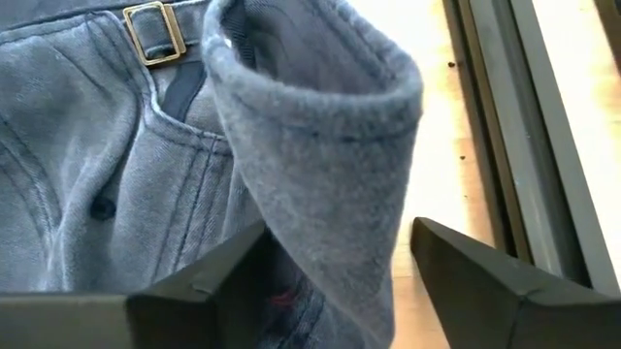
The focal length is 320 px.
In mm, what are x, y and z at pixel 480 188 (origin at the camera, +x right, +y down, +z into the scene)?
(61, 4, 112)

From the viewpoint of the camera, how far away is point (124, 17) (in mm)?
132

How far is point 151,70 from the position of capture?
137 mm

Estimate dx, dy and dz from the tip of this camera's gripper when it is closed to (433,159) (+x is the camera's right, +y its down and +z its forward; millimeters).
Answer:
(35, -25, 8)

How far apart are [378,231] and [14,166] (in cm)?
15.2

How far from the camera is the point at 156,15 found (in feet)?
0.430

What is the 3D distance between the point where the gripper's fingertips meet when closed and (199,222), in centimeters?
5.3

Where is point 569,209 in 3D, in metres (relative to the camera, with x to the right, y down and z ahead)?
(0.086, 0.011, 0.104)

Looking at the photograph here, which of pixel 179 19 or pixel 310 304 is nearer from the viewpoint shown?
pixel 310 304

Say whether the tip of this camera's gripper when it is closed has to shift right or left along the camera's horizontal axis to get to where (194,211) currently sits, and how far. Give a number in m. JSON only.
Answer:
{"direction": "left", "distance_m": 0.055}

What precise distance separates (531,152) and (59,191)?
183 mm

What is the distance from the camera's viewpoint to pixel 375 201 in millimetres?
61

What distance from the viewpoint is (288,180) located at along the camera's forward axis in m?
0.061

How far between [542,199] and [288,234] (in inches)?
3.58

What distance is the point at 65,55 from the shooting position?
0.420ft

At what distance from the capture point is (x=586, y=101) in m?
0.113

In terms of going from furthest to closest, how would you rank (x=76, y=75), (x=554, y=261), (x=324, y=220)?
(x=76, y=75) → (x=554, y=261) → (x=324, y=220)

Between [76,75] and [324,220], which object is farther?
[76,75]

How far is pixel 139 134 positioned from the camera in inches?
4.96

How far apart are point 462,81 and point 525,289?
3.47 inches

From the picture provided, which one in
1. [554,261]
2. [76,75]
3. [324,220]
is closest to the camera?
[324,220]

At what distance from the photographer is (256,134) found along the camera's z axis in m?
0.058

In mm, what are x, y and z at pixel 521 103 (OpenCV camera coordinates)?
(77, -27, 114)

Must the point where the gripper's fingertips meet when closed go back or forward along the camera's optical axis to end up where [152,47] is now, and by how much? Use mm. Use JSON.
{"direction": "forward", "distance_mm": 25}

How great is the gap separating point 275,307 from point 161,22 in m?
0.124

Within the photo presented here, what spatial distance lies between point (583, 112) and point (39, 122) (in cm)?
21.4
